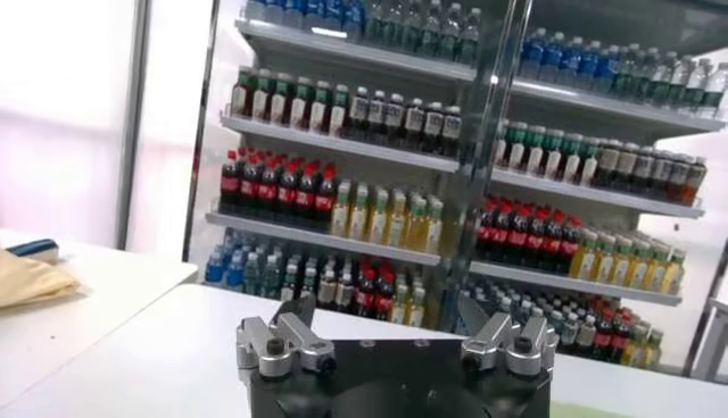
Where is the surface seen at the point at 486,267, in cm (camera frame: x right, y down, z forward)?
(46.2, 19.8, 141.9)

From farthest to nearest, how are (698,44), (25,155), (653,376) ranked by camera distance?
(25,155) → (698,44) → (653,376)

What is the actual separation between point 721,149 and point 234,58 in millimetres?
1954

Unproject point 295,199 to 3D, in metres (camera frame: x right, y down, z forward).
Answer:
(-0.259, -0.060, 1.413)

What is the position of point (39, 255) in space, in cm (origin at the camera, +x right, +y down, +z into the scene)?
(-49.8, 6.1, 57.0)

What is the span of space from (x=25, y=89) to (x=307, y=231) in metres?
1.783

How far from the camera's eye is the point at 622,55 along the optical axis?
4.744 ft

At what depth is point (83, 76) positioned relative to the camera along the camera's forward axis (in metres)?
1.928

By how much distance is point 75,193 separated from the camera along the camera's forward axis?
2.033 metres

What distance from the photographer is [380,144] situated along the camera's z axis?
4.668ft

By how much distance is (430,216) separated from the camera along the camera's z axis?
4.758 feet

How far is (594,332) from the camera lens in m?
1.480

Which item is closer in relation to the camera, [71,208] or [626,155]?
[626,155]

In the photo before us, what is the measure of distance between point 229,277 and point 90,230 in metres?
1.204

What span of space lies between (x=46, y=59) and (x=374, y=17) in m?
1.749

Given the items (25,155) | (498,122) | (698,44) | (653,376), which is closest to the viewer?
(653,376)

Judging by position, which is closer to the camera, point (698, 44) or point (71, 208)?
point (698, 44)

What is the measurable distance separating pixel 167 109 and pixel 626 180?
7.326ft

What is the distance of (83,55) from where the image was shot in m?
1.909

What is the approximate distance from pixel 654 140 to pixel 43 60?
3022mm

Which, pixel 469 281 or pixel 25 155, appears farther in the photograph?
pixel 25 155

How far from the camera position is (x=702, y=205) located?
1.478 metres

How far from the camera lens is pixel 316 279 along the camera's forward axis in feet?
4.914
